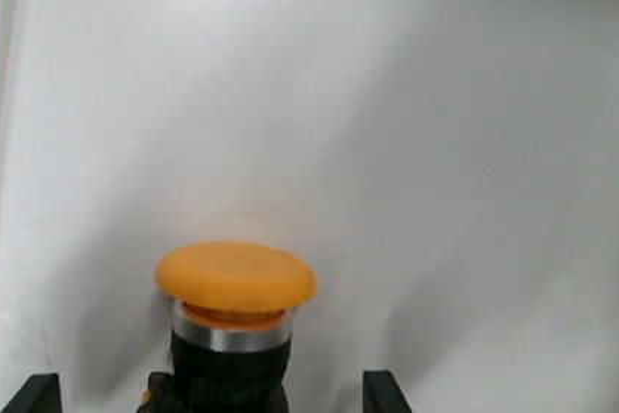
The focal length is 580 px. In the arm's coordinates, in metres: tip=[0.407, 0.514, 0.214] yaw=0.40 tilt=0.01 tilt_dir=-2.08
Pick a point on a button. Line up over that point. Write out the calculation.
Button: pixel (231, 332)
Going straight down, the gripper lands at: (211, 386)
Offset right in the image ~ 0.008 m
Offset up in the image ~ 0.028 m
Image right, in the arm's axes = (cos(yaw), sin(yaw)) = (cos(0.40), sin(0.40)) = (0.921, 0.389)
Image up, in the arm's axes = (-sin(yaw), cos(yaw)) = (-0.389, 0.921)
Move = offset right * image right + offset up * image up = 0.008 * (0.921, 0.389) + 0.028 * (-0.389, 0.921) = (-0.004, 0.029) m
Target = tip + move = (0.407, 0.514) + (-0.004, 0.029) = (0.403, 0.543) m
Length of the move = sqrt((-0.004)**2 + 0.029**2) = 0.029 m
Lined up to begin with (within 0.02 m)? 0.029 >= 0.02, so no
